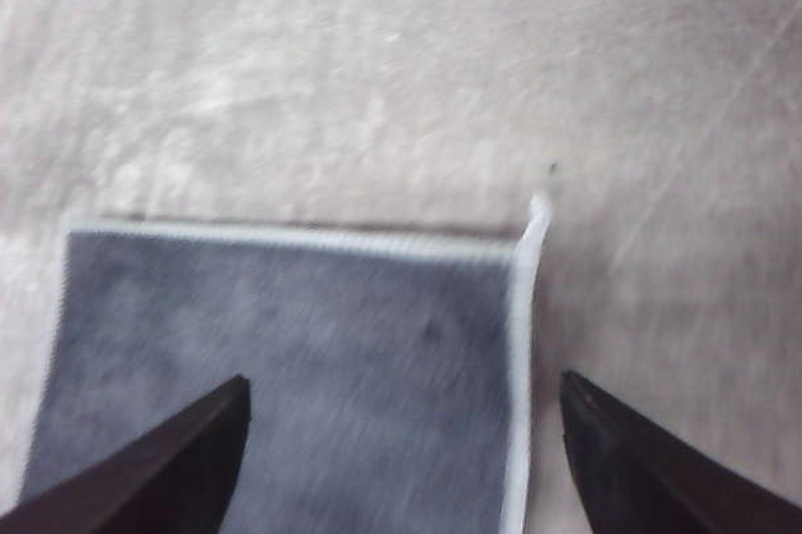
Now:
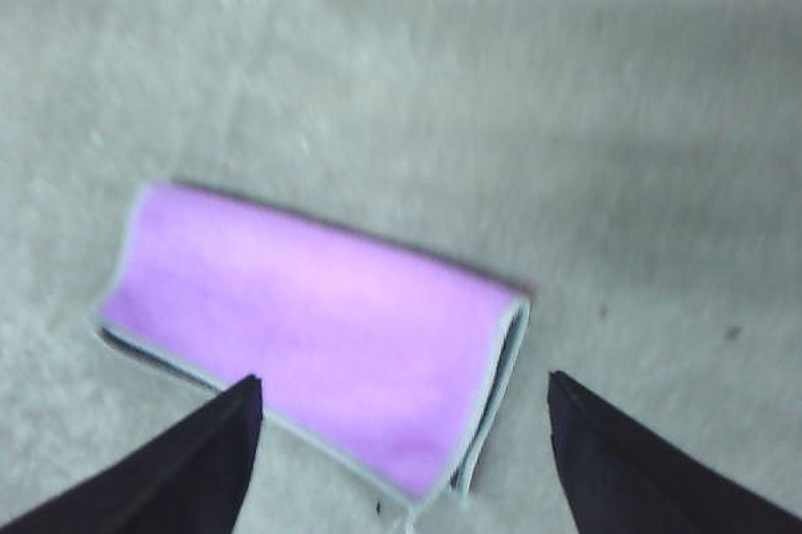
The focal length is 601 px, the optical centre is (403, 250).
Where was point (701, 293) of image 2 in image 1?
out of view
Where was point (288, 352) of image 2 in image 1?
out of view
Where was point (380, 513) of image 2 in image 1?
out of view
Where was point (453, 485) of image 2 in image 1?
out of view
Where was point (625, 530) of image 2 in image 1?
on the gripper
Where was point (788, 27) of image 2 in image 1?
out of view
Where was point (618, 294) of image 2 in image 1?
out of view
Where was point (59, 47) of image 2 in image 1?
out of view
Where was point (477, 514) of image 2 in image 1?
out of view
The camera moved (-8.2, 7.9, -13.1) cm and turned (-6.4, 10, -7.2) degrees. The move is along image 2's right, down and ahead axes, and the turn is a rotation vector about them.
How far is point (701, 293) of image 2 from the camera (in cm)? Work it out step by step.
In image 1: out of view, so can't triangulate
Depth ≈ 27.0 cm
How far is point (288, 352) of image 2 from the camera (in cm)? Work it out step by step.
In image 1: out of view, so can't triangulate
Depth ≈ 33.7 cm
